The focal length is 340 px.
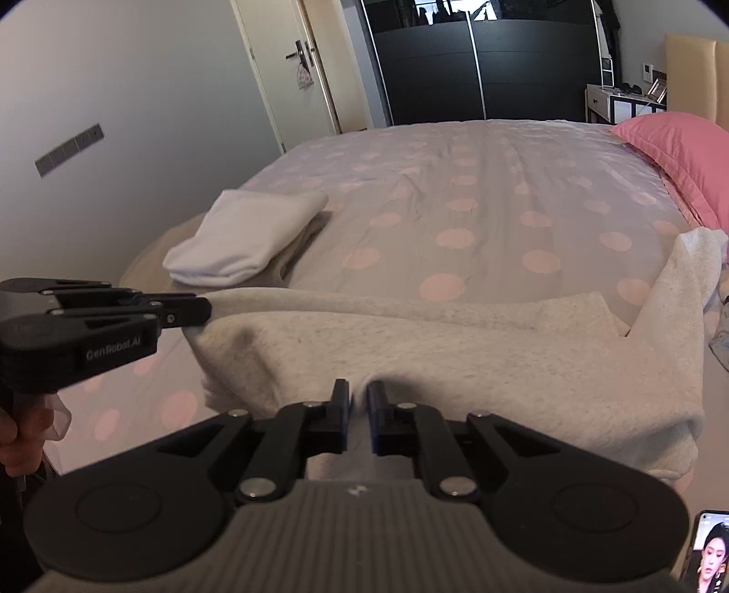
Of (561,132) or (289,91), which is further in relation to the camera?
(289,91)

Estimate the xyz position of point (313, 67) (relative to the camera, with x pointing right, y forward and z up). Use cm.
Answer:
(-34.4, 178.9, 158.5)

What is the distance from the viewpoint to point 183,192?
1.524 meters

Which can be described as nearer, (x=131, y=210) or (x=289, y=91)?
(x=131, y=210)

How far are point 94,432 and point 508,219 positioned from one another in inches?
36.57

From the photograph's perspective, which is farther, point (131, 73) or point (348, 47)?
point (348, 47)

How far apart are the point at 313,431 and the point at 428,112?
2.355 meters

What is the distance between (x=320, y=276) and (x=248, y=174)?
5.479 feet

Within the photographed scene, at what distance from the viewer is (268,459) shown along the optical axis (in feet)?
0.218

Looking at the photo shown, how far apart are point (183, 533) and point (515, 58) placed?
2.388 meters

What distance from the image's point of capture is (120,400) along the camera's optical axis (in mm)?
496

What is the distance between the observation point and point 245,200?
751 millimetres

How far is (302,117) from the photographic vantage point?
6.713 feet

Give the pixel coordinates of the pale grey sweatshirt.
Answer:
[456,365]

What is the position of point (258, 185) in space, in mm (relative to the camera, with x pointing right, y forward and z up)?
(-427, 1233, 494)

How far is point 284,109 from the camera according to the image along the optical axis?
2.042m

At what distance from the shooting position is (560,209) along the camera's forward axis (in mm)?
639

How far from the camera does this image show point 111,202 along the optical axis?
3.725 ft
